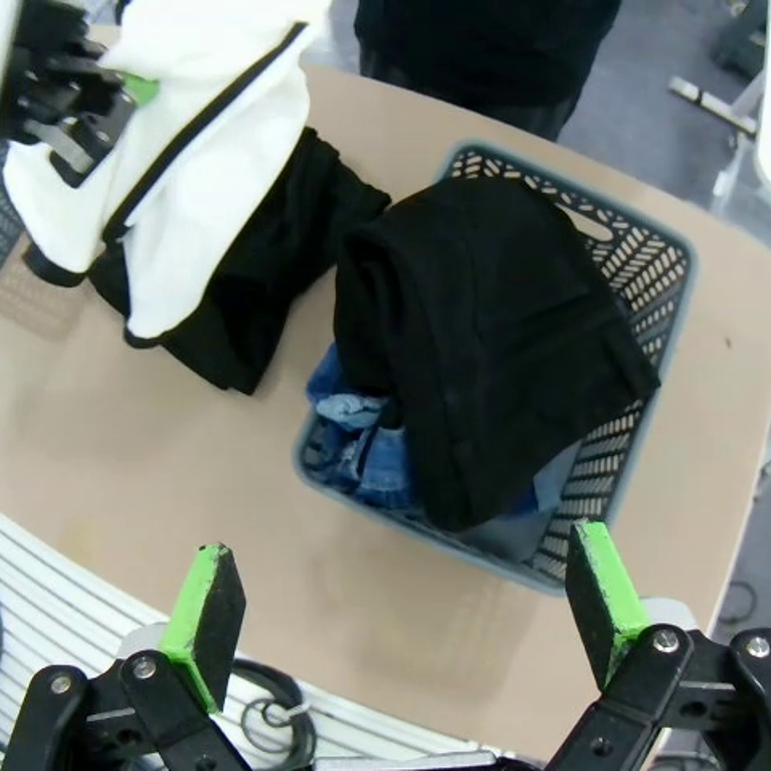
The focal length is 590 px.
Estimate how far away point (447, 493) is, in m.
0.357
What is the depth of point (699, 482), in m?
0.530
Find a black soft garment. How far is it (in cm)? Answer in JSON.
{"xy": [479, 317], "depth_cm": 36.8}
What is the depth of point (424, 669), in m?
0.479
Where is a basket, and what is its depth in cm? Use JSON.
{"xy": [646, 264], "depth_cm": 48.9}
